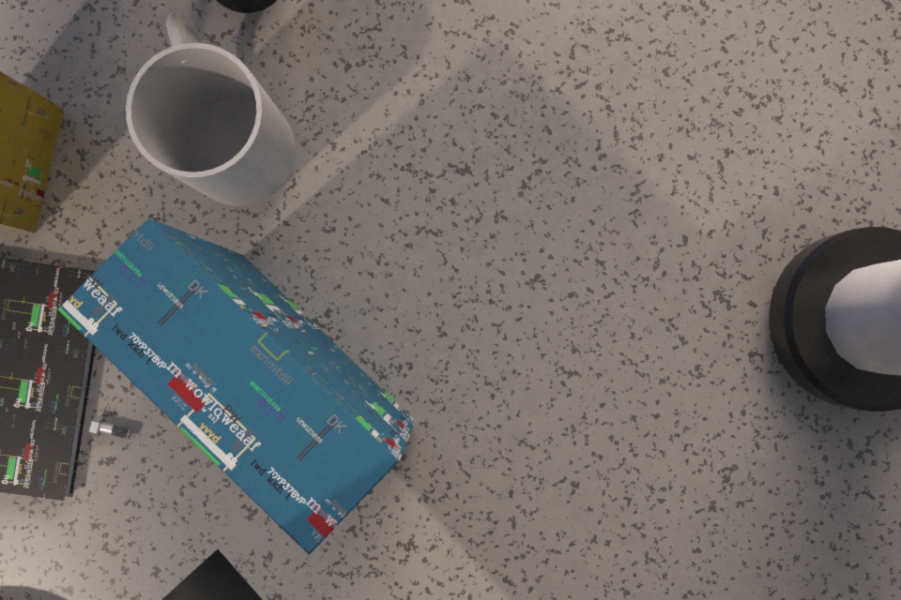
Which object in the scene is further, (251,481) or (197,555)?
(197,555)

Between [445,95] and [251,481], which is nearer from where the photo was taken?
[251,481]

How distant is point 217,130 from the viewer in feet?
2.020

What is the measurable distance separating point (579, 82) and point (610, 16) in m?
0.051

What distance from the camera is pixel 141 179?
2.029 feet

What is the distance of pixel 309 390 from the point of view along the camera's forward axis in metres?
0.417

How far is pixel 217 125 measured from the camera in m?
0.616

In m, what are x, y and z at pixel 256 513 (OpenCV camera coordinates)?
(-0.132, 0.146, 0.609)

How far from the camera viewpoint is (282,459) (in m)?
0.416

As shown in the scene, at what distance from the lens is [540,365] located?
61.3cm

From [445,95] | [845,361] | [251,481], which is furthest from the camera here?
[445,95]

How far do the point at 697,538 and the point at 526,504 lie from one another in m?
0.118

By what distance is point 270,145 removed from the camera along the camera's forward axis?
54.4 centimetres

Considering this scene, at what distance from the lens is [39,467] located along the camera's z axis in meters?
0.596

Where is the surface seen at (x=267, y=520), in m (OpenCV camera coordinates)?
(-0.125, 0.151, 0.609)

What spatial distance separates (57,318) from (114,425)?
81 millimetres

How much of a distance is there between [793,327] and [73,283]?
18.79 inches
